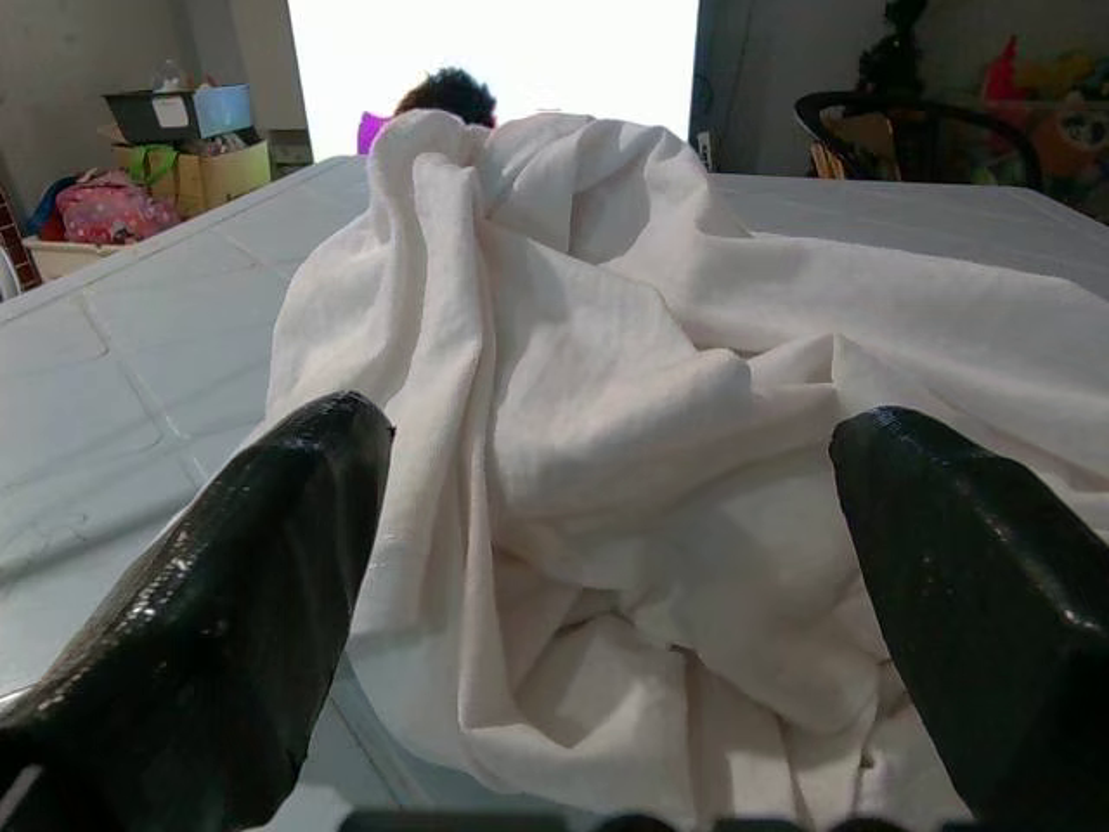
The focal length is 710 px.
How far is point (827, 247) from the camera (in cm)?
18.3
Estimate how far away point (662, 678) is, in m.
0.154
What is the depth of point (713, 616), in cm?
15.2
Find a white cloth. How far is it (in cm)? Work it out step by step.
Pixel: (614, 614)
Endpoints: (551, 798), (763, 237)
Size in pixels = √((763 - 551)² + (798 - 237)²) = 600 px
Physical size ≈ 14.3 cm
Distance from the camera = focal length × physical size / size in pixels = 710 × 14.3 / 600 = 16.9 cm
